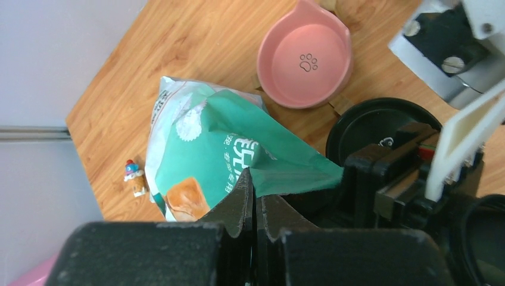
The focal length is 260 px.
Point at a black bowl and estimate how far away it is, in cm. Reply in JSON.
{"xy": [372, 119], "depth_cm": 31.7}
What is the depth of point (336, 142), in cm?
32.7
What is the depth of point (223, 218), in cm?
8.0
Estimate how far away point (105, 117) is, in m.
0.62
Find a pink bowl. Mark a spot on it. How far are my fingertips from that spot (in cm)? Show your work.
Where the fingertips would meet: pixel (254, 175), depth ≈ 14.9 cm
Pink bowl: pixel (298, 83), depth ≈ 36.1 cm
Forward = object depth − fingertip depth = 36.1 − 14.9 = 21.2 cm
Right of the fingertips ≈ 5.9 cm
Down from the fingertips ≈ -10.4 cm
Distance = √(forward² + right² + down²) = √(21.2² + 5.9² + (-10.4)²) = 24.3 cm
